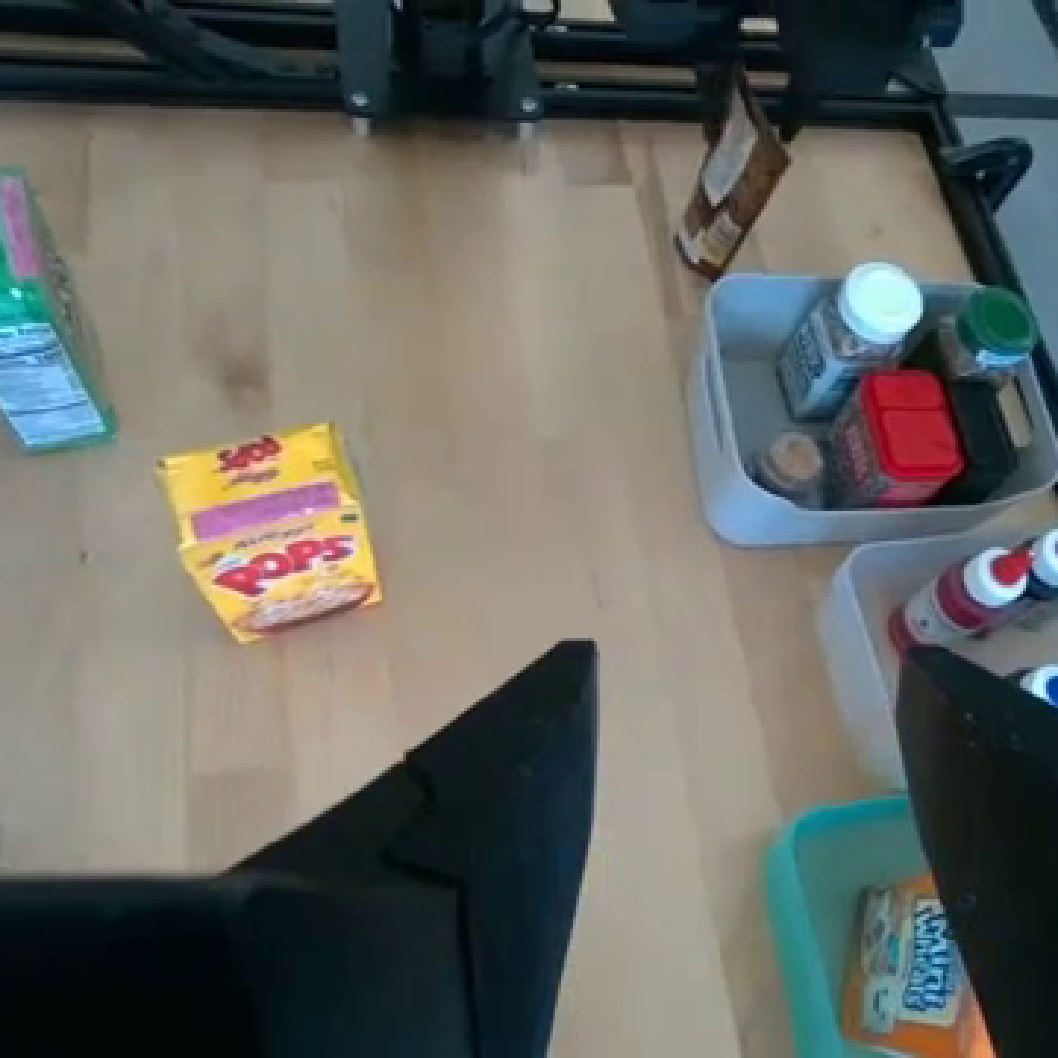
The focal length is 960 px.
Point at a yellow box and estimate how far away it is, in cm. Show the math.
Location: (265, 495)
Endpoints: (180, 556), (359, 509)
Apparent span = √((359 − 180)² + (556 − 509)²) = 185 px
True span ≈ 6.9 cm
Distance from the camera = focal length × true span / apparent span = 960 × 6.9 / 185 = 35.8 cm
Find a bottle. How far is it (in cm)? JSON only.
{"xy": [962, 601], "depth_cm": 48.7}
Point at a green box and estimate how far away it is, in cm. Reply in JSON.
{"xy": [16, 324], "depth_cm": 39.2}
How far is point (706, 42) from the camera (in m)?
0.469
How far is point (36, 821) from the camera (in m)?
0.418
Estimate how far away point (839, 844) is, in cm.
48.9
